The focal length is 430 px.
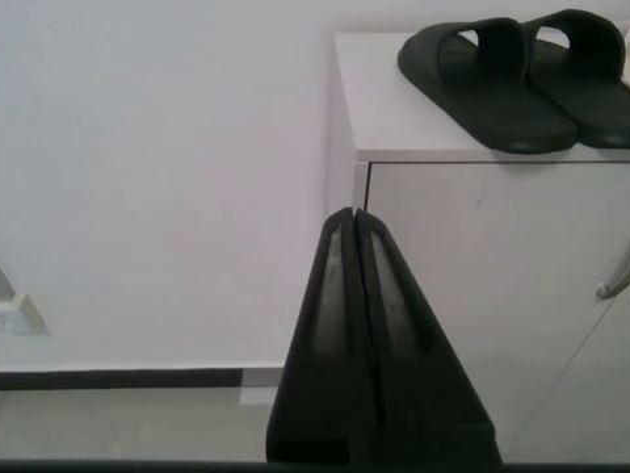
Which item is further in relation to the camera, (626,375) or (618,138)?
(626,375)

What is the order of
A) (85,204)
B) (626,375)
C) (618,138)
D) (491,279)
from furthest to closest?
(85,204)
(626,375)
(491,279)
(618,138)

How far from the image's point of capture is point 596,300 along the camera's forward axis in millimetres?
361

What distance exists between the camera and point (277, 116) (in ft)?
1.677

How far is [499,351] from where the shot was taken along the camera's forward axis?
40.4cm

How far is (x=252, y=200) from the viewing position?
0.583 metres

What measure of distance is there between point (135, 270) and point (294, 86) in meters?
0.374

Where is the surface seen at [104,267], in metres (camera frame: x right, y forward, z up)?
(-0.319, 0.651, -0.047)

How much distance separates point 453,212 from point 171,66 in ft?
1.171

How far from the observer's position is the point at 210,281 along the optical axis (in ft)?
2.223

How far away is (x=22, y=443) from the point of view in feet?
2.540

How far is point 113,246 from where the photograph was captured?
24.63 inches

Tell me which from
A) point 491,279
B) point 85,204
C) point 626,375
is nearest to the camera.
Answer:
point 491,279

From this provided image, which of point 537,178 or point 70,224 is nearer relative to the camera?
point 537,178

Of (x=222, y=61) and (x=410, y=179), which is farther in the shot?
(x=222, y=61)

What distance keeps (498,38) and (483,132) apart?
0.354 feet

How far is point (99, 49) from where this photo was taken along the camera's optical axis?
46.1 centimetres

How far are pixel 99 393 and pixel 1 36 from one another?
65.5cm

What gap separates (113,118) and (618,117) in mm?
494

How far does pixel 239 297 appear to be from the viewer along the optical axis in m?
0.705

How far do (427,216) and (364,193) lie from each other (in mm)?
49

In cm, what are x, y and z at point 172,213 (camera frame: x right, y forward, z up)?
(-19.6, 59.4, 3.2)

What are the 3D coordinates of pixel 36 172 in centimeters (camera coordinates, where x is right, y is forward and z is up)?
(-35.4, 54.7, 8.1)
